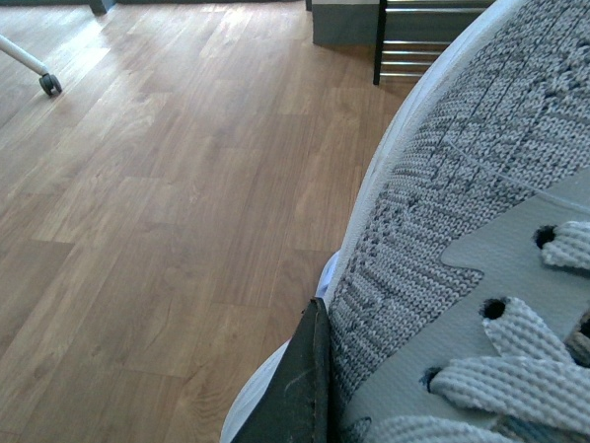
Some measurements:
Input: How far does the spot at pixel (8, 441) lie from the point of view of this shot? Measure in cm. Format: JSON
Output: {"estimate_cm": 51.1}
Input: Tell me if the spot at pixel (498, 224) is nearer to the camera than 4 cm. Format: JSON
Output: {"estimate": false}
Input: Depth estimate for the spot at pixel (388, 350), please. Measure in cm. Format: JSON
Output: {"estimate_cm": 7.1}
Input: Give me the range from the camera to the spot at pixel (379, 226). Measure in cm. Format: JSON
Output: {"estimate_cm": 8.8}
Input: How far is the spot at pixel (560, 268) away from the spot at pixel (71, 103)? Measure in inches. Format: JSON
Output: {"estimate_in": 49.0}
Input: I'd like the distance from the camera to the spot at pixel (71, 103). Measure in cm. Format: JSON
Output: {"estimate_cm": 106.8}
